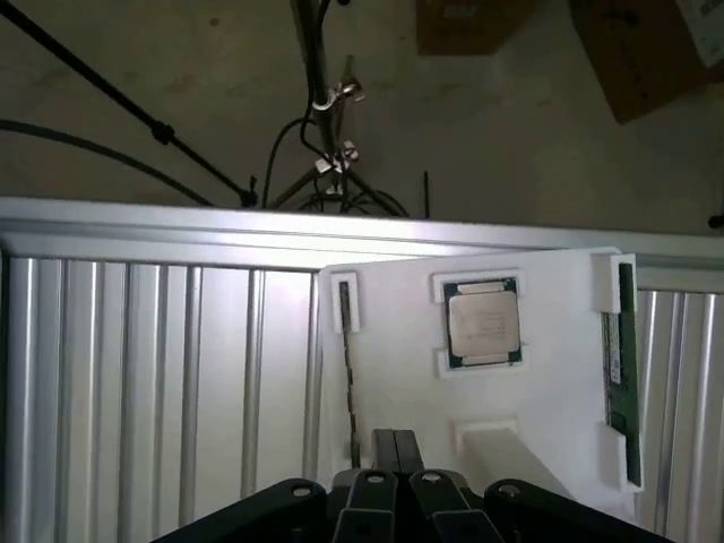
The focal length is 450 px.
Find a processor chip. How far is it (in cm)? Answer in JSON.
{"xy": [481, 310], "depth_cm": 26.8}
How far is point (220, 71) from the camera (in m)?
1.115
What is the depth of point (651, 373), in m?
0.296
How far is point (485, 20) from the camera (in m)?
0.962
